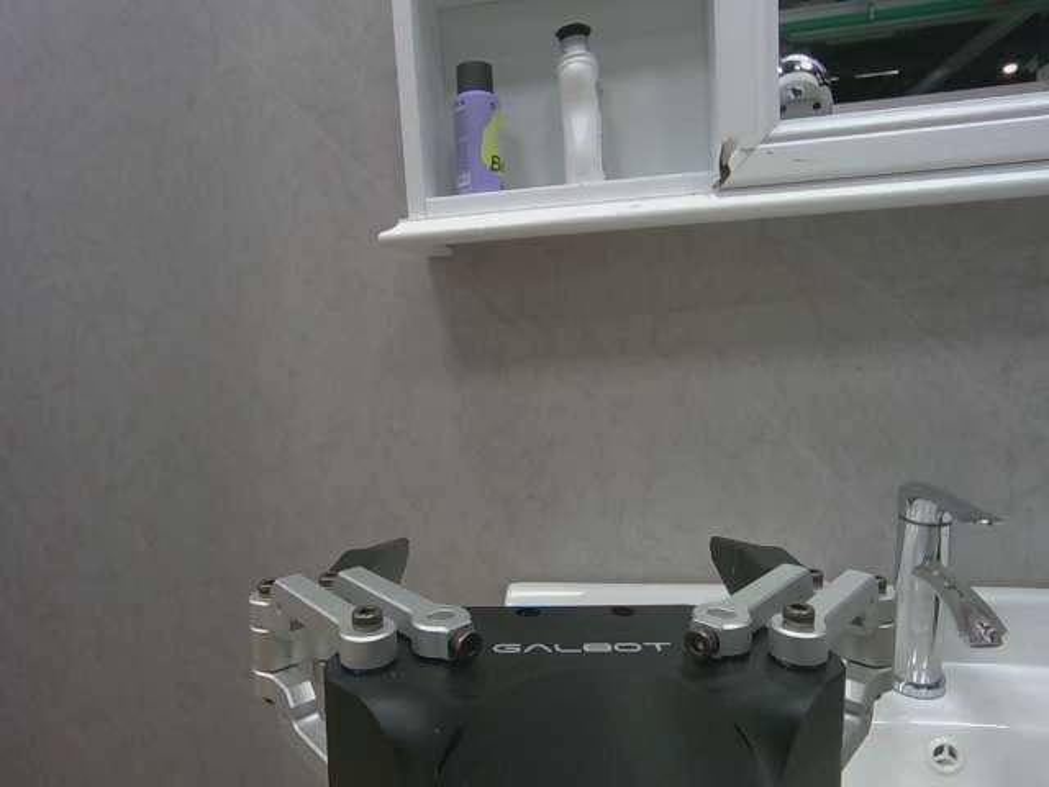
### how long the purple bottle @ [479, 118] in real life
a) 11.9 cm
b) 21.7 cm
a) 11.9 cm

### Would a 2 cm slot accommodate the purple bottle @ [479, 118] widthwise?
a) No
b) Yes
a) No

